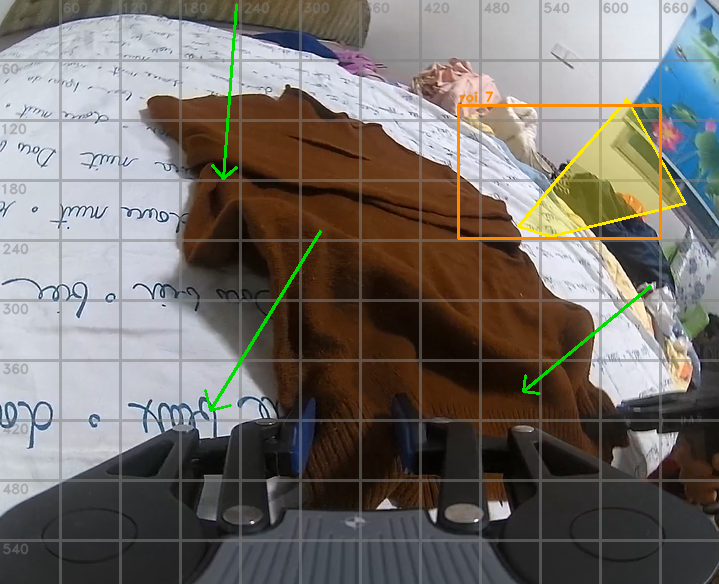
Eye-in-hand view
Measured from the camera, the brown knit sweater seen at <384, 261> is 18.5 centimetres away.
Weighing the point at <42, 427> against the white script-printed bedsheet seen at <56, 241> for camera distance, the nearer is the point at <42, 427>.
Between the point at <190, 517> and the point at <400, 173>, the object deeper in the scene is the point at <400, 173>.
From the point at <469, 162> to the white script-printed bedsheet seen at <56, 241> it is 64.9 centimetres.
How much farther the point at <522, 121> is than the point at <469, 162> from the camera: 41.2 centimetres.
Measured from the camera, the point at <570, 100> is 183.1 centimetres away.
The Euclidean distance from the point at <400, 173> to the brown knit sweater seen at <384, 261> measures 26.3 centimetres.
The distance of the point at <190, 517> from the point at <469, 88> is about 135.3 centimetres.
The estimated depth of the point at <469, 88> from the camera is 111.4 centimetres.
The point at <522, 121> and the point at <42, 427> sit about 131.3 centimetres from each other.
